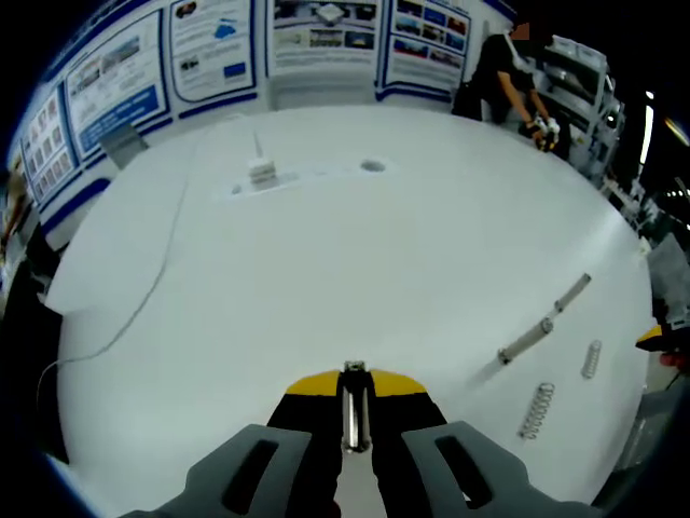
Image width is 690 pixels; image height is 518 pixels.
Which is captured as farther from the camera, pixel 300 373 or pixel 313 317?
pixel 313 317

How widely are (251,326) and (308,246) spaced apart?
0.310ft

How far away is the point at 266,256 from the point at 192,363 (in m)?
0.12

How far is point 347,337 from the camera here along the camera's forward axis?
0.16 metres

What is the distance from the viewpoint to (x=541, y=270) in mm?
217

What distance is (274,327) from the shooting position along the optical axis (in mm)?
162

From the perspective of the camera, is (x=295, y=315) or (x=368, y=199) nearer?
(x=295, y=315)

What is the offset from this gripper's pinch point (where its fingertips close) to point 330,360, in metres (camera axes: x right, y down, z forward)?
(-0.016, 0.008, 0.033)

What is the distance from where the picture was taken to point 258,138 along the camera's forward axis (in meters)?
0.44

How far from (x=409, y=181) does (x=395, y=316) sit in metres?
0.23

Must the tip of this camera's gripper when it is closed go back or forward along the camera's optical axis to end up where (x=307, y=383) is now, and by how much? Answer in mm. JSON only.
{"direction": "back", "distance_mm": 27}

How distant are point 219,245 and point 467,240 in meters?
0.28

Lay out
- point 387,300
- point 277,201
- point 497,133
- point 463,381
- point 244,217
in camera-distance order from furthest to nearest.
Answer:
point 497,133 → point 277,201 → point 244,217 → point 387,300 → point 463,381

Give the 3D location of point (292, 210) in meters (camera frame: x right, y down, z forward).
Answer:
(-0.065, -0.062, 0.255)

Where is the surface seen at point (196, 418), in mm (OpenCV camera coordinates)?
(-107, 109, 107)

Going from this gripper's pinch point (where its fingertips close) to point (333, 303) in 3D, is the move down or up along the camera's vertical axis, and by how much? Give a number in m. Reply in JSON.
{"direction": "up", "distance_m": 0.027}

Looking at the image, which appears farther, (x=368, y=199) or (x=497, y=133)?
(x=497, y=133)

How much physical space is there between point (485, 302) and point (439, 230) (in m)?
0.10

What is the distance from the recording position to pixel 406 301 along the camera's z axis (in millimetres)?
184

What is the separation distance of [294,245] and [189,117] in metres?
1.98

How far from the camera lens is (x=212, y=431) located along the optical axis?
0.10m

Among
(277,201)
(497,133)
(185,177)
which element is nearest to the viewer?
(277,201)

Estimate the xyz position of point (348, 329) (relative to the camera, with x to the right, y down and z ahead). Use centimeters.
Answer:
(0.0, 4.9, 16.5)

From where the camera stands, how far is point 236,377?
13.3 centimetres

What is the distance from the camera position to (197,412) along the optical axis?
0.11 meters

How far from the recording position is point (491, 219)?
274mm

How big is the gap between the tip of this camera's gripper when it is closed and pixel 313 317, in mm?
65
